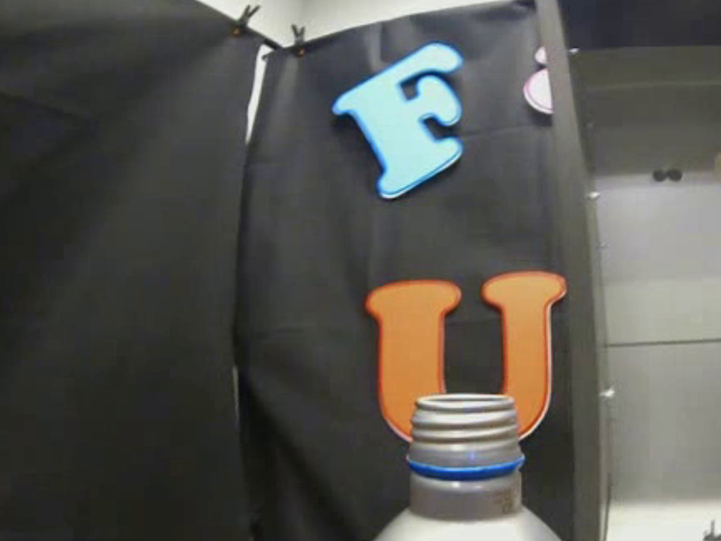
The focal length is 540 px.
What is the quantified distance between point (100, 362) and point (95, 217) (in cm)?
25.8

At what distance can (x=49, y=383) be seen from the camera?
2.283 feet

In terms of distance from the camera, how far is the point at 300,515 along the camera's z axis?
798 millimetres

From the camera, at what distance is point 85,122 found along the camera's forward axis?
2.617 feet

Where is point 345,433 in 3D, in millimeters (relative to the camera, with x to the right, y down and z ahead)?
(-30, 287, 800)

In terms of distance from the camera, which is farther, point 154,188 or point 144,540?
point 154,188

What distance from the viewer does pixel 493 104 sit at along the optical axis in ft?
2.92

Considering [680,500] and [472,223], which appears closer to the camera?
[680,500]

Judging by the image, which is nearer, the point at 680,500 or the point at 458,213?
the point at 680,500

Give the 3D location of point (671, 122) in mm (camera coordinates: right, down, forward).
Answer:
(348, -216, 530)

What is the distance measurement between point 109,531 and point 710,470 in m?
0.84

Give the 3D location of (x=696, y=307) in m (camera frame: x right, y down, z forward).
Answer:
(0.337, 0.032, 0.460)

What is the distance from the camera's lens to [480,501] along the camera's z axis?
0.310 ft

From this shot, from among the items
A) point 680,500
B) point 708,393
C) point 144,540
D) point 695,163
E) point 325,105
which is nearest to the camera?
point 680,500

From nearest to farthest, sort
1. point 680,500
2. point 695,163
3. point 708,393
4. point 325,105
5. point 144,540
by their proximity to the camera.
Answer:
point 680,500 → point 708,393 → point 695,163 → point 144,540 → point 325,105

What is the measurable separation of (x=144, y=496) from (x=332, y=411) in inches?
13.87

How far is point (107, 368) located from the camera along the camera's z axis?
75.8 cm

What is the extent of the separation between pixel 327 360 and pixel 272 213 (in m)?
0.34

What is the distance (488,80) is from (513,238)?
14.68 inches

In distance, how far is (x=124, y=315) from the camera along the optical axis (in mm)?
796

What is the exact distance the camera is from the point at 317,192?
97.2 centimetres

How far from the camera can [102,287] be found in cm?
78.2

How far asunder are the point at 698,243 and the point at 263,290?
0.70 metres
